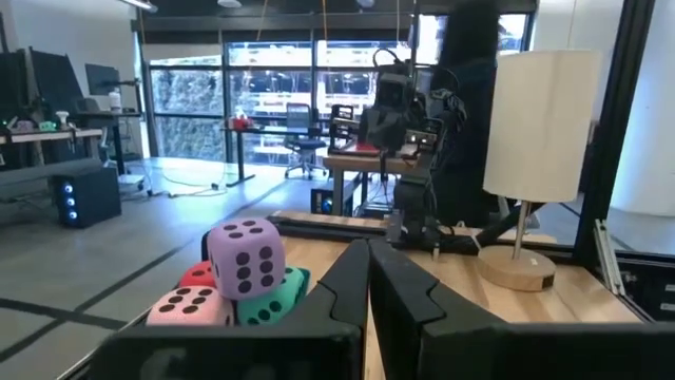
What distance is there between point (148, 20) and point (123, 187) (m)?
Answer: 2.561 m
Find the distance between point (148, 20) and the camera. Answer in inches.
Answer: Maybe 193.1 in.
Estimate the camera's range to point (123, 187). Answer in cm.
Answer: Close to 411.6 cm.
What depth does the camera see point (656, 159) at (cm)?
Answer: It's roughly 335.3 cm from the lens.
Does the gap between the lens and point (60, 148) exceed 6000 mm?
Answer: no
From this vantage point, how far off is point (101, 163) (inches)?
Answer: 136.6 in, roughly.
